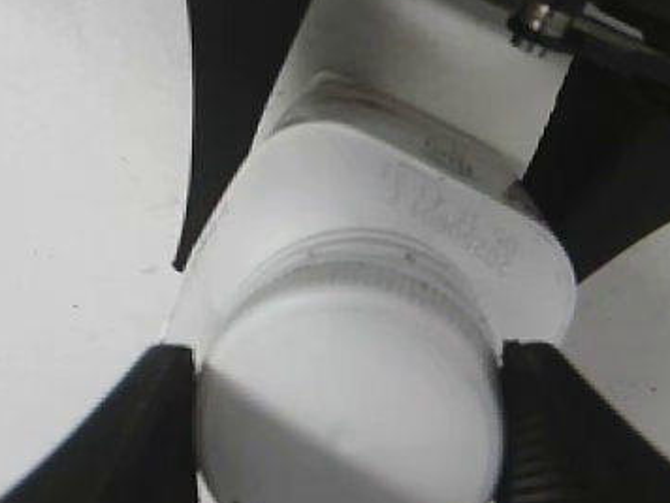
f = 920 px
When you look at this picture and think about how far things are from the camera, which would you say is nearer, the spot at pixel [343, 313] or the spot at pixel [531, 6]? The spot at pixel [343, 313]
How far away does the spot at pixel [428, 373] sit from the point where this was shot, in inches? 4 inches
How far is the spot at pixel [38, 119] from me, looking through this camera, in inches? 9 inches
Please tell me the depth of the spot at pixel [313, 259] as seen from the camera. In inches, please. 5 inches
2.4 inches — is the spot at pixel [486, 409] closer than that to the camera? No
